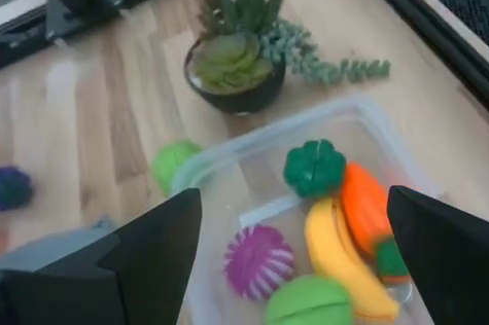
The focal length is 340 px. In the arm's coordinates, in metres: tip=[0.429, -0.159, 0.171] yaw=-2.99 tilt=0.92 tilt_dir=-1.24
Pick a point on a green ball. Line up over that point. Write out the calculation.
Green ball: at (311, 300)
Where the gripper would land: (325, 274)
Gap right in the picture ≈ -0.009 m
Gap up in the picture ≈ -0.019 m
Picture right, in the arm's axes = (cos(yaw), sin(yaw)) = (cos(-2.99), sin(-2.99)) = (-0.989, -0.151)
Picture up, in the arm's axes = (-sin(yaw), cos(yaw)) = (0.151, -0.989)
Move = gap right × picture right + gap up × picture up = -0.009 × (-0.989, -0.151) + (-0.019) × (0.151, -0.989) = (0.006, 0.020) m
Goal = tip + move = (0.429, -0.159) + (0.006, 0.020) = (0.435, -0.139) m
Distance to move = √(0.006² + 0.020²) = 0.021 m
Lined up to begin with (within 0.02 m)? 0.021 ≥ 0.02, so no
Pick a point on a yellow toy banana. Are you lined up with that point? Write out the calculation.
Yellow toy banana: at (339, 263)
Where the gripper would land: (325, 274)
Gap right in the picture ≈ 0.010 m
Gap up in the picture ≈ 0.007 m
Picture right, in the arm's axes = (cos(yaw), sin(yaw)) = (cos(-2.99), sin(-2.99)) = (-0.989, -0.151)
Picture up, in the arm's axes = (-sin(yaw), cos(yaw)) = (0.151, -0.989)
Move = gap right × picture right + gap up × picture up = 0.010 × (-0.989, -0.151) + 0.007 × (0.151, -0.989) = (-0.009, -0.008) m
Goal = tip + move = (0.429, -0.159) + (-0.009, -0.008) = (0.420, -0.167) m
Distance to move = √((-0.009)² + (-0.008)²) = 0.012 m
Lined up (within 0.02 m)? 0.012 < 0.02, so yes
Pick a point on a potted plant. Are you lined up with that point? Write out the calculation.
Potted plant: at (252, 43)
Where the gripper would land: (325, 274)
Gap right in the picture ≈ -0.045 m
Gap up in the picture ≈ 0.187 m
Picture right, in the arm's axes = (cos(yaw), sin(yaw)) = (cos(-2.99), sin(-2.99)) = (-0.989, -0.151)
Picture up, in the arm's axes = (-sin(yaw), cos(yaw)) = (0.151, -0.989)
Move = gap right × picture right + gap up × picture up = -0.045 × (-0.989, -0.151) + 0.187 × (0.151, -0.989) = (0.073, -0.178) m
Goal = tip + move = (0.429, -0.159) + (0.073, -0.178) = (0.502, -0.337) m
Distance to move = √(0.073² + (-0.178)²) = 0.192 m
Lined up (within 0.02 m)? 0.192 ≥ 0.02, so no
